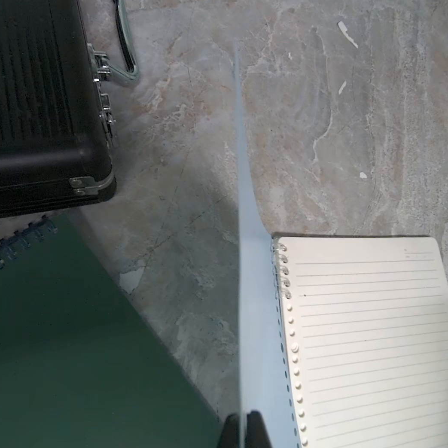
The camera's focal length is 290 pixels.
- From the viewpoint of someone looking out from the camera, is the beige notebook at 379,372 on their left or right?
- right
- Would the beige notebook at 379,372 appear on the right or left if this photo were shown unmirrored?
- right
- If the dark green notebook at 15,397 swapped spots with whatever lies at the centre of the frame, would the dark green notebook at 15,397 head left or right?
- right
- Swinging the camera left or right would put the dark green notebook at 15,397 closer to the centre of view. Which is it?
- left
